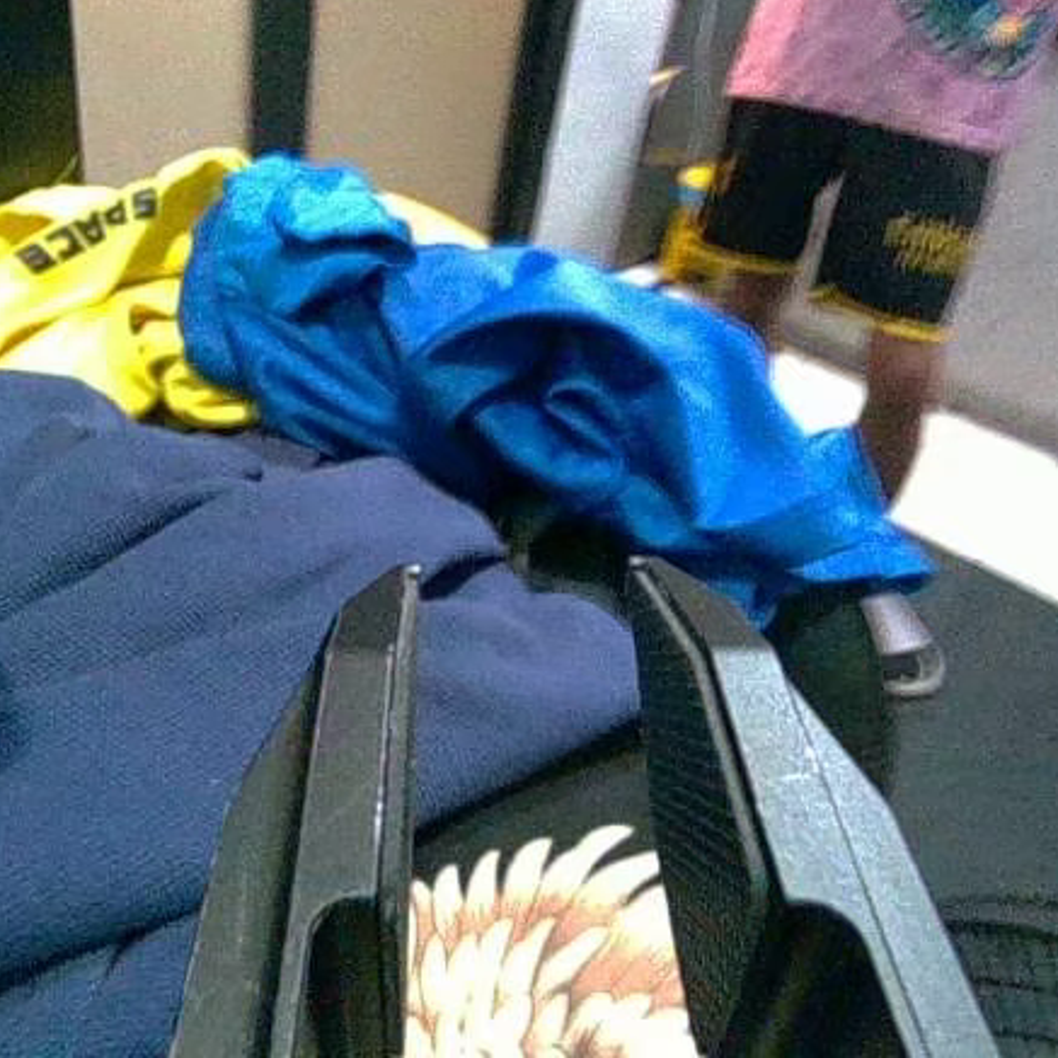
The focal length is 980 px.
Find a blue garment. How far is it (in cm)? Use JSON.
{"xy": [538, 393], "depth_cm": 33.6}
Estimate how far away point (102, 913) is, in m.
0.131
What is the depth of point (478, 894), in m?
0.177
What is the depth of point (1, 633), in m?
0.172
